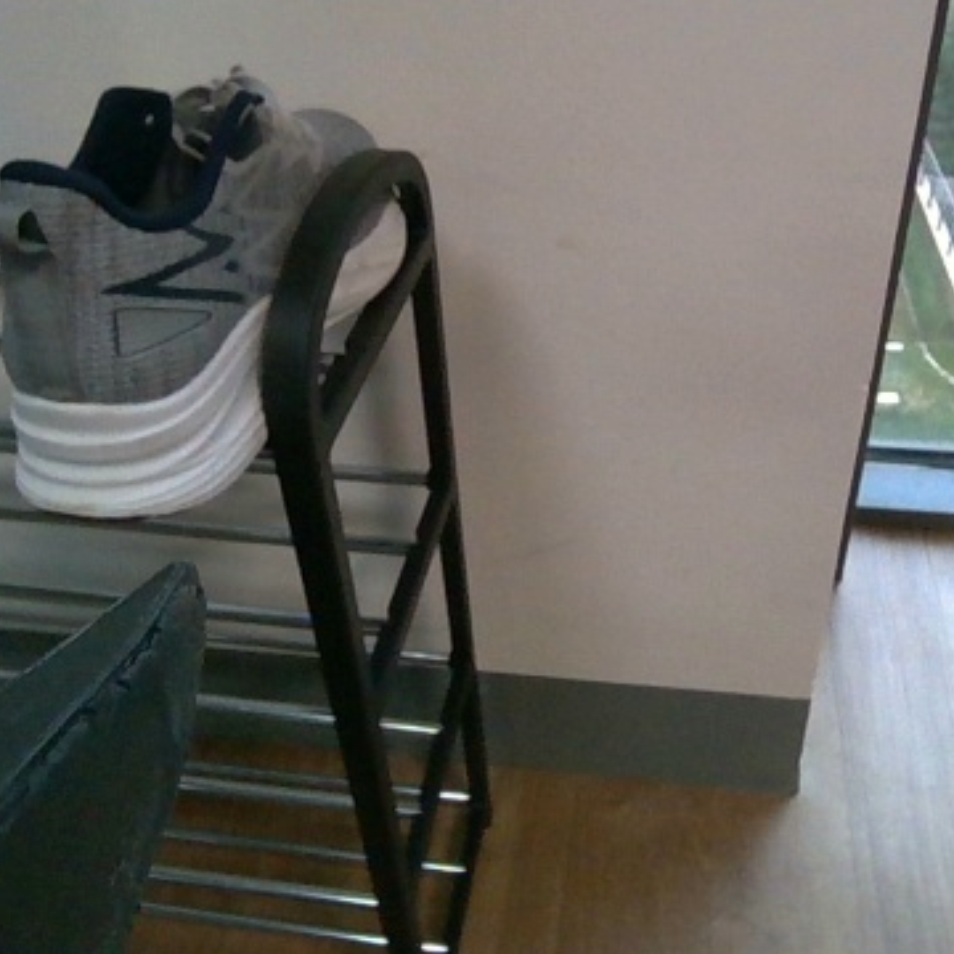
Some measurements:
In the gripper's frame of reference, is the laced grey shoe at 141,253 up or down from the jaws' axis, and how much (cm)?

7.2 cm down

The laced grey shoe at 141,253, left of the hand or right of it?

left

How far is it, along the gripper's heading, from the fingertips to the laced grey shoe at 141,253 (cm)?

24.1 cm

